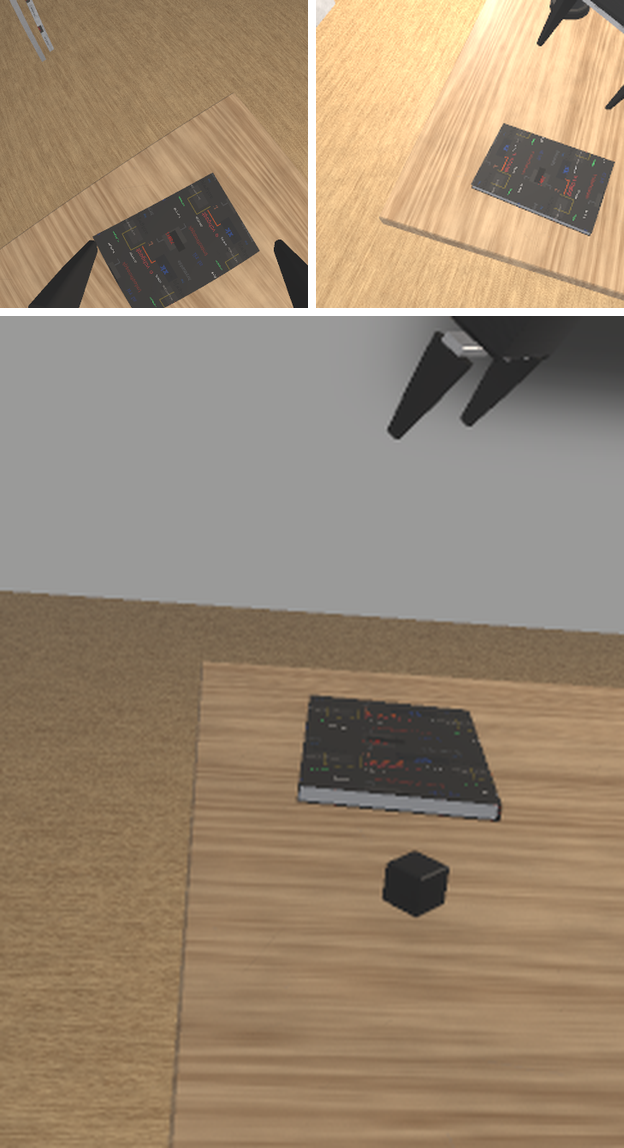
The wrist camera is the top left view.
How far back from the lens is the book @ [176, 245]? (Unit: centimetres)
It's roughly 38 cm from the lens.
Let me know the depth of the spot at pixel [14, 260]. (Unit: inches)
I'd estimate 15 in.
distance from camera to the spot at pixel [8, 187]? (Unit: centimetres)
Looks like 139 cm.
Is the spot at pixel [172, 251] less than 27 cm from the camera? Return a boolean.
False
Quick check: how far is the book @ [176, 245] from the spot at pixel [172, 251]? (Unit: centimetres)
Approximately 1 cm.
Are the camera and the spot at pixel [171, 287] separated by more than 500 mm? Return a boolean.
False
